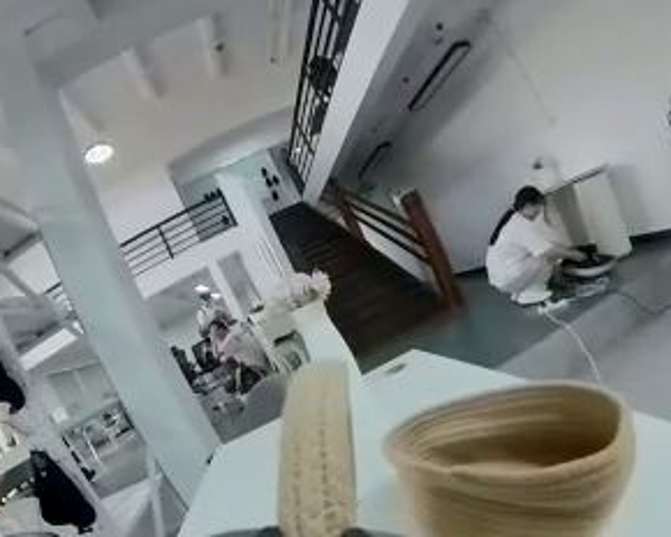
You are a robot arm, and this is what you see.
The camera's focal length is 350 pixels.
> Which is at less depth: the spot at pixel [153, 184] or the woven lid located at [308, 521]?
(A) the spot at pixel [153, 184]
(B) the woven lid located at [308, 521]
(B)
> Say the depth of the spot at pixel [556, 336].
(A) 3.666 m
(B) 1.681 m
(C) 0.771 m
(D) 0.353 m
(B)
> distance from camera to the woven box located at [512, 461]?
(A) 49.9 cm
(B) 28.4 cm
(B)
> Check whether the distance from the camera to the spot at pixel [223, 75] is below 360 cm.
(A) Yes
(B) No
(B)
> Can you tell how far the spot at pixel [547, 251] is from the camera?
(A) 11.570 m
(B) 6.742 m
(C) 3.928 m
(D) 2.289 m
(D)
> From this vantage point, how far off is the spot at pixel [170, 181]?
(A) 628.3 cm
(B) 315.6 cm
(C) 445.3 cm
(A)
